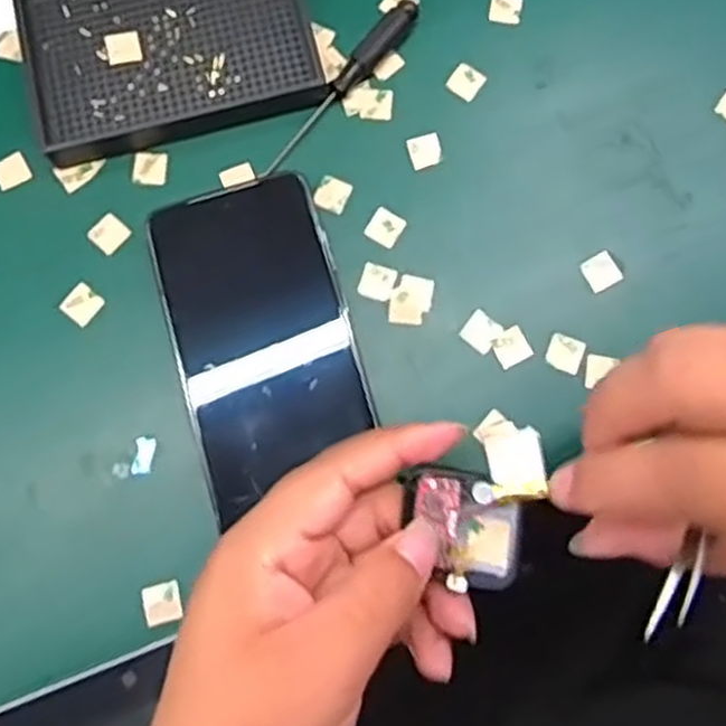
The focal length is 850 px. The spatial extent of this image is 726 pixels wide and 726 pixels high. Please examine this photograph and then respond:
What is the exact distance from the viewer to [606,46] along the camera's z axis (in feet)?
1.32

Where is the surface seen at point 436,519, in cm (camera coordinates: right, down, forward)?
(2.6, 5.3, 30.8)

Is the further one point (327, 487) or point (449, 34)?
point (449, 34)

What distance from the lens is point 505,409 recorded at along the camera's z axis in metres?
0.39

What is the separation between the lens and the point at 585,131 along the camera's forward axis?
0.40m

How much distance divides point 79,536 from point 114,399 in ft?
0.20

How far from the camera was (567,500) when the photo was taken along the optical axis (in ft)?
0.89

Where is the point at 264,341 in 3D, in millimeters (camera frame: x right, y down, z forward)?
(-44, -11, 388)

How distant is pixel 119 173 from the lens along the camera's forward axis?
40.9 cm

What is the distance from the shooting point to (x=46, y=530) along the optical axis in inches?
15.51

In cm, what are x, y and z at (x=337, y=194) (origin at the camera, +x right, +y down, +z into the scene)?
(-1.2, -8.1, 40.1)

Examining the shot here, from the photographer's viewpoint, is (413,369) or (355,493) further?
(413,369)

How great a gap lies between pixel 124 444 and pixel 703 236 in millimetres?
284

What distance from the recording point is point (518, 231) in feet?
1.31

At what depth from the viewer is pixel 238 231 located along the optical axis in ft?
1.28

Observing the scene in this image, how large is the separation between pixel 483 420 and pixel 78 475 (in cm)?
18.2

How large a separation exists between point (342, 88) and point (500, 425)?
17.6 centimetres

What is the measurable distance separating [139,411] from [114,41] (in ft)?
0.58

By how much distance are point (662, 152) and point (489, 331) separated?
12.4 cm

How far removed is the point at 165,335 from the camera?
15.37 inches

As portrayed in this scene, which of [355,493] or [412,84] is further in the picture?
[412,84]
